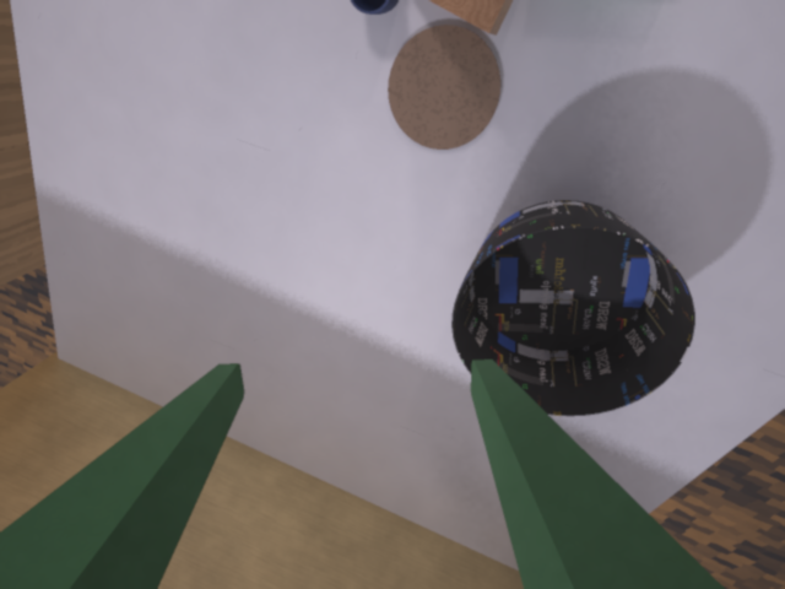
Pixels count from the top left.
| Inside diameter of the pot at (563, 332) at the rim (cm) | 17.3 |
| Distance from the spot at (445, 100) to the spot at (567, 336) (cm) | 25.1 |
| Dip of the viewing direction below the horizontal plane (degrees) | 57 |
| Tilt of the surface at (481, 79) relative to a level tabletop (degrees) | 0 |
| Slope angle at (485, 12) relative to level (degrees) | 50 |
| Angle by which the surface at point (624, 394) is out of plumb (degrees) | 4 |
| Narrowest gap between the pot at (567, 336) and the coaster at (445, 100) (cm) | 7.4 |
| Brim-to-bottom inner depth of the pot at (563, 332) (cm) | 8.2 |
